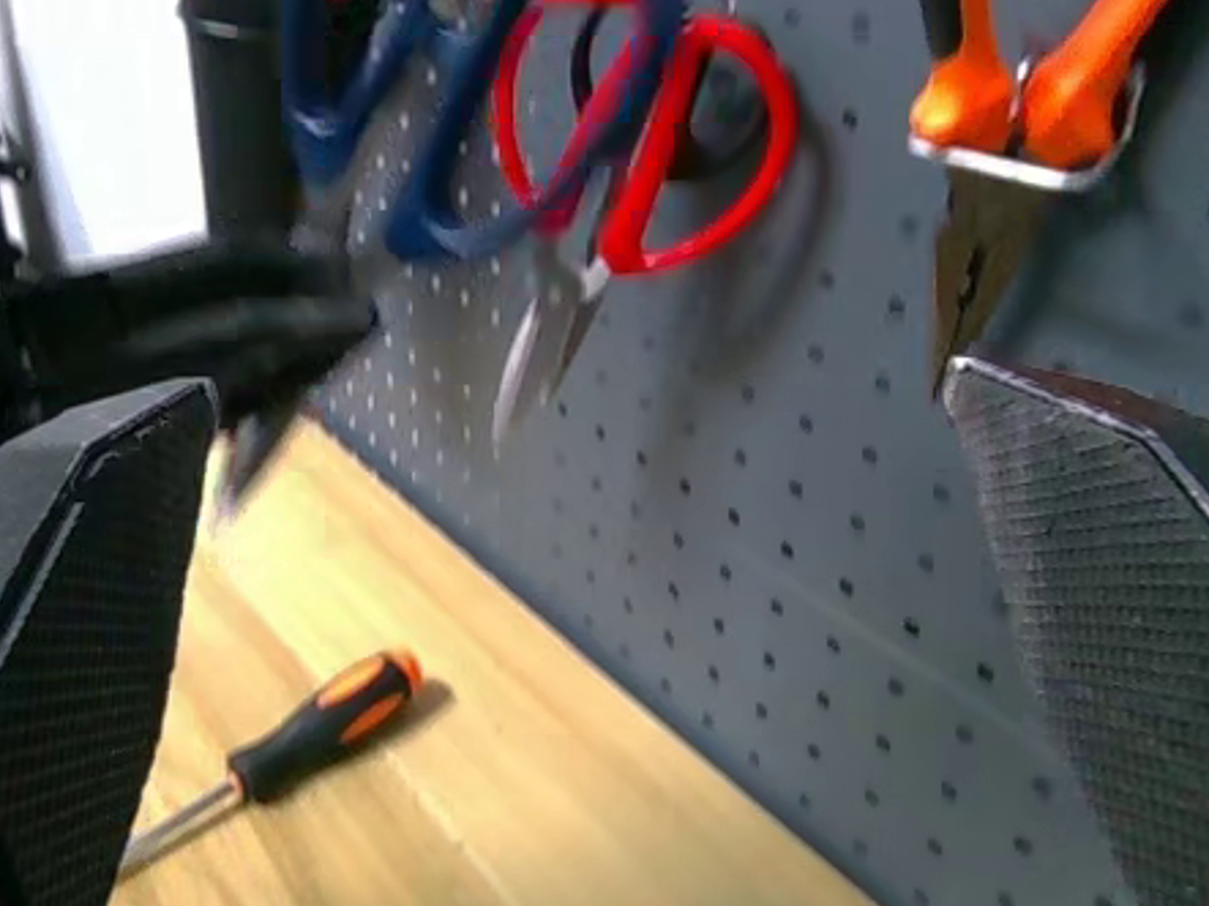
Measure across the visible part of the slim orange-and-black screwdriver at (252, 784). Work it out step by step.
Real size ≈ 12.8 cm
Edges: (138, 870), (416, 663)
Size in the image = √((416 - 138)² + (870 - 663)²) = 347 px
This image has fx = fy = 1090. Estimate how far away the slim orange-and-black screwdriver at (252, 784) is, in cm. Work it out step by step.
Depth = focal length · real size / size in the image = 1090 · 12.8 / 347 = 40.2 cm
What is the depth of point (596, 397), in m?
0.448
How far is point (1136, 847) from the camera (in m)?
0.077
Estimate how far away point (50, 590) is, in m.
0.068
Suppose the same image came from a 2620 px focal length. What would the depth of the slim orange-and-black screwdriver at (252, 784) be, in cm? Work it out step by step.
Depth = focal length · real size / size in the image = 2620 · 12.8 / 347 = 96.6 cm
